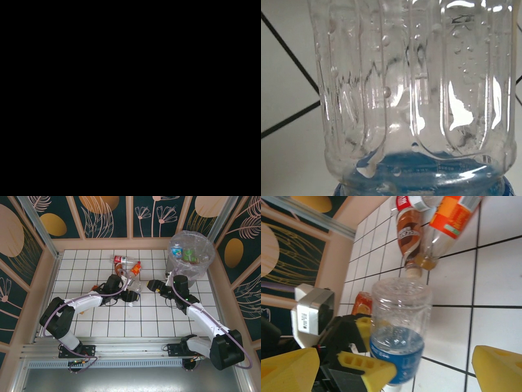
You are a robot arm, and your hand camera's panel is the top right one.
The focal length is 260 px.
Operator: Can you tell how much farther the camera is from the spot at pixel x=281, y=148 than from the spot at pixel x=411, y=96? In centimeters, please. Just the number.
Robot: 9
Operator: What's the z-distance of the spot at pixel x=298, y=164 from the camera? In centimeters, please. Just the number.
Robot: 18
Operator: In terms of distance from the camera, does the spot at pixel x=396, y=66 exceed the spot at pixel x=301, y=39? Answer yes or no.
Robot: No.
